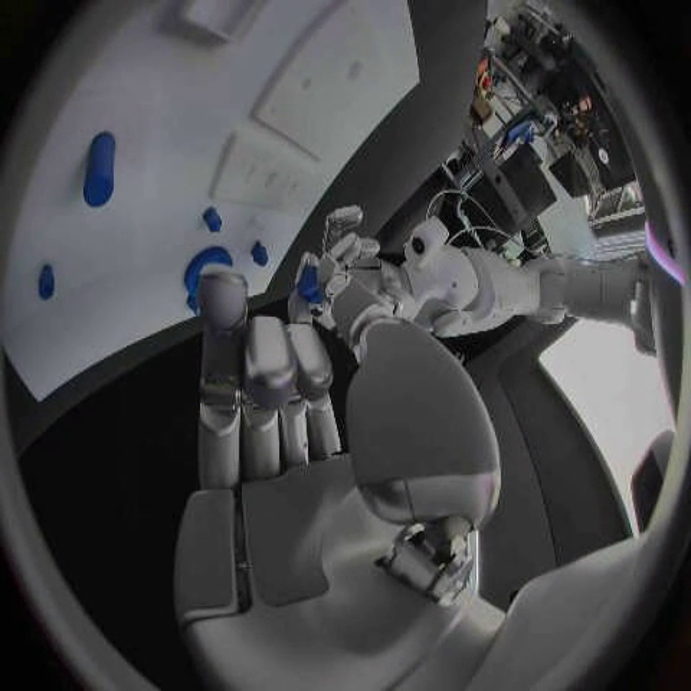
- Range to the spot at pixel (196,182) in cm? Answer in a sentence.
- The estimated depth of the spot at pixel (196,182) from the camera is 11.0 cm.
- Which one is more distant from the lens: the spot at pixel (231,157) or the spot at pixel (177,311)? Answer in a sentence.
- Of the spot at pixel (231,157) and the spot at pixel (177,311), the one farther from the camera is the spot at pixel (177,311).
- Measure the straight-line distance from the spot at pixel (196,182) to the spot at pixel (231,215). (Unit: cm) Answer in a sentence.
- The direct distance between the spot at pixel (196,182) and the spot at pixel (231,215) works out to 5.7 cm.
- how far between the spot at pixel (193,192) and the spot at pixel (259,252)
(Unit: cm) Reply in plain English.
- Straight-line distance, the spot at pixel (193,192) to the spot at pixel (259,252): 12.0 cm.
